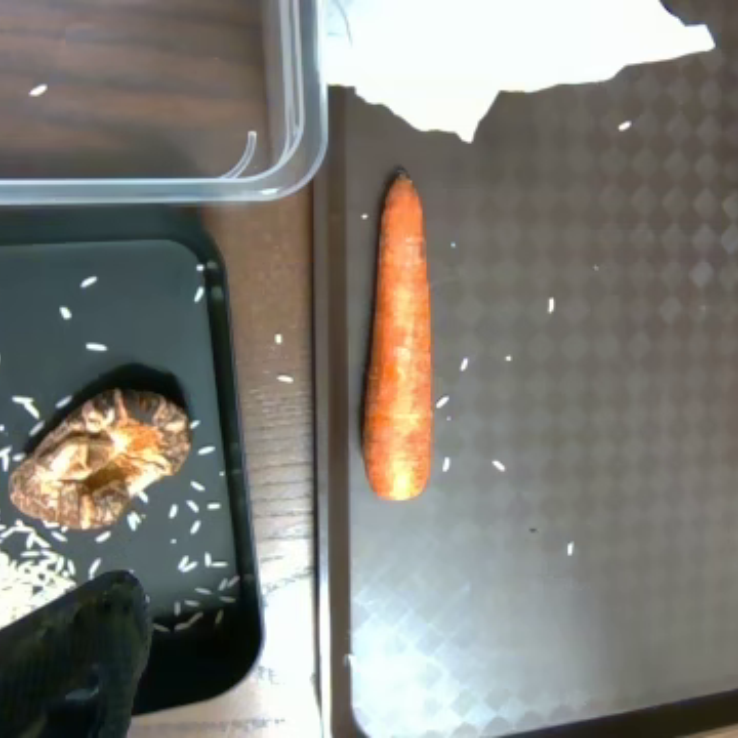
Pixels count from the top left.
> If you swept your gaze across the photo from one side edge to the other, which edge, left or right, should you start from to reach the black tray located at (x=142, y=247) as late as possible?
Right
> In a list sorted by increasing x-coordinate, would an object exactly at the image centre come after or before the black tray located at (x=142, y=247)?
After
